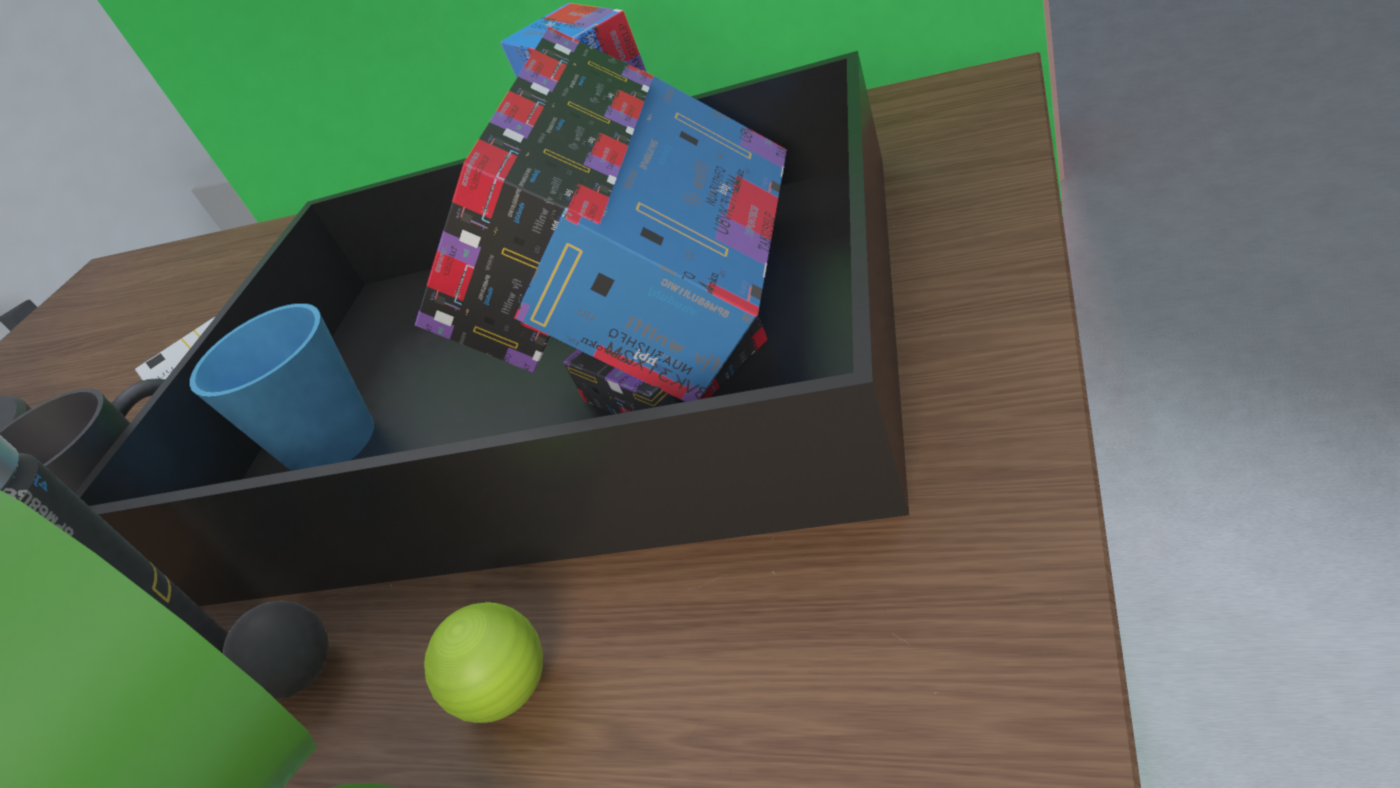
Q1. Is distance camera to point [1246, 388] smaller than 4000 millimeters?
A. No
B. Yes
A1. B. Yes

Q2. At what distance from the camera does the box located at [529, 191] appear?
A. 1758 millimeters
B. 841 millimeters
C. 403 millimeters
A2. C. 403 millimeters

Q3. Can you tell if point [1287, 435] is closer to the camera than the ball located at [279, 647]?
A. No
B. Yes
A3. A. No

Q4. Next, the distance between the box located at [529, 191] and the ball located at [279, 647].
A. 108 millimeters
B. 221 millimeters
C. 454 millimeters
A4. B. 221 millimeters

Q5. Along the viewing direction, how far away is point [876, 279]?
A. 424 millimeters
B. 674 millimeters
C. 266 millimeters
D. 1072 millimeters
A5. A. 424 millimeters

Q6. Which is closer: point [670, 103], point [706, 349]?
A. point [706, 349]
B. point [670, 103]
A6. A. point [706, 349]

